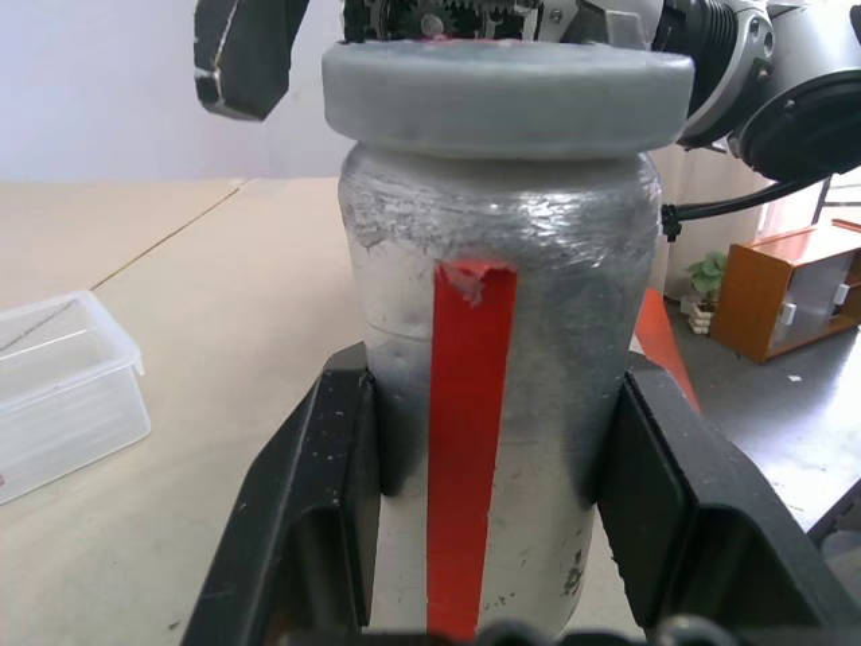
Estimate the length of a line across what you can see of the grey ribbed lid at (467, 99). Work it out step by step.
Actual span ≈ 4.3 cm
Edges: (324, 99), (688, 99)
Span in pixels = 688 - 324 = 364 px
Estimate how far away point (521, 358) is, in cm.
6.6
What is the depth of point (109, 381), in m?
0.23
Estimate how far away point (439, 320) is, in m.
0.06
